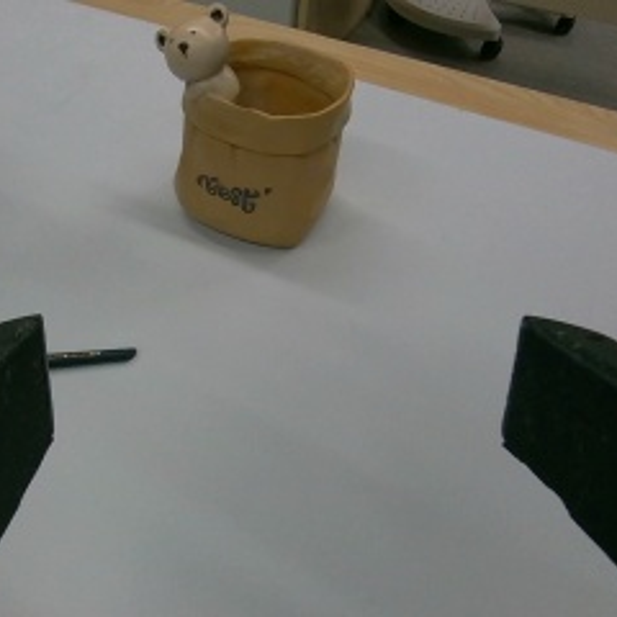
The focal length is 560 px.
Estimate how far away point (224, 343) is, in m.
0.249
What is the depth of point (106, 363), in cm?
24.2
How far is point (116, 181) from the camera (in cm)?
32.4
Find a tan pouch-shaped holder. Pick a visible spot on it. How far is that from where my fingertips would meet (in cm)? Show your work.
Where the fingertips would meet: pixel (271, 340), depth ≈ 11.2 cm
Tan pouch-shaped holder: pixel (266, 140), depth ≈ 23.9 cm
Ahead = object depth - fingertip depth = 23.9 - 11.2 = 12.7 cm
Right of the fingertips ≈ 0.8 cm
Down from the fingertips ≈ -7.8 cm
Distance = √(ahead² + right² + down²) = √(12.7² + 0.8² + (-7.8)²) = 14.9 cm
